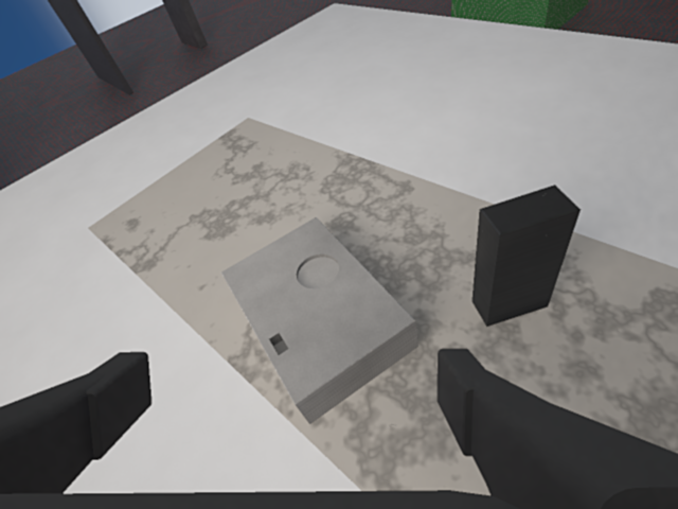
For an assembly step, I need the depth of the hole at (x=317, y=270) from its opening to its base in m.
0.004 m.

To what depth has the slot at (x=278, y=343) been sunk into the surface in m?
0.010 m.

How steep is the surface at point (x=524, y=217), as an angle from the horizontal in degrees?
0 deg.

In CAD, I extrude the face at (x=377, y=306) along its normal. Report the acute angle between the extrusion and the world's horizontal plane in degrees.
90 deg.

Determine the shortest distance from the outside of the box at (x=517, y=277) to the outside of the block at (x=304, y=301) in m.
0.049 m.

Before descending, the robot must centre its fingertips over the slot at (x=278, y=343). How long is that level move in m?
0.080 m.

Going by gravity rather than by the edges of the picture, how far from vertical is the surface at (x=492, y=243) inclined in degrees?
0 deg.

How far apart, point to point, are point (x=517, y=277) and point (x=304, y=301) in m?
0.139 m.

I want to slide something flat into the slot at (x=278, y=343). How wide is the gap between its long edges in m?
0.008 m.

